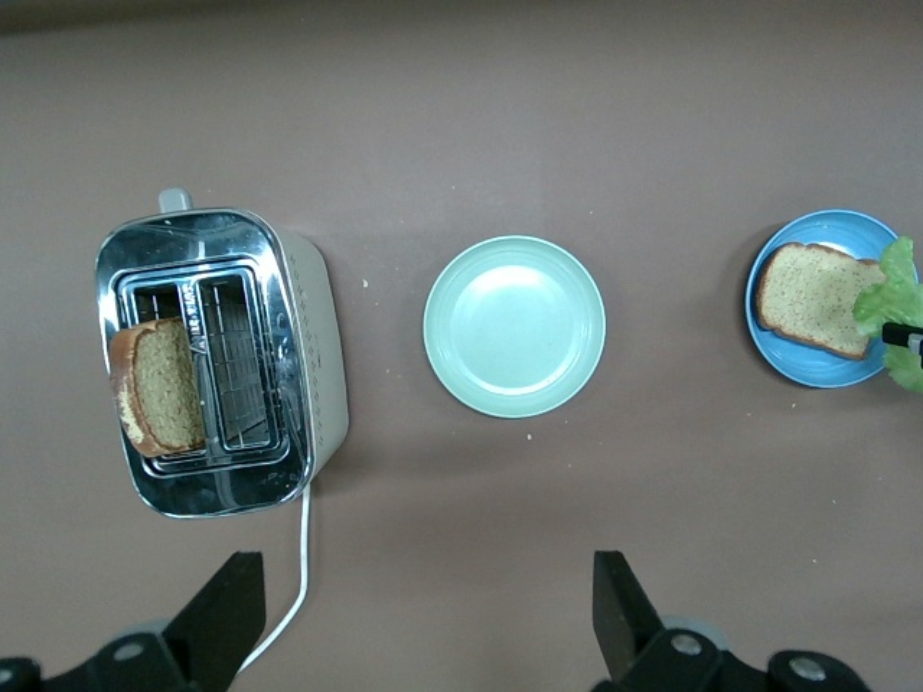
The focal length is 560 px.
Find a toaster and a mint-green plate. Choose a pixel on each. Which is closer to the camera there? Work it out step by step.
Toaster: pixel (310, 348), depth ≈ 48.0 cm
Mint-green plate: pixel (515, 326), depth ≈ 62.4 cm
Depths: 48.0 < 62.4
Closer to the camera: toaster
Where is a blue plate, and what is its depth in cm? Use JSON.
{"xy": [829, 372], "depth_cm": 63.0}
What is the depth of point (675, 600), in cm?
66.2
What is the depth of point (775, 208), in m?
0.629
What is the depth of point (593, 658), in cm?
66.5
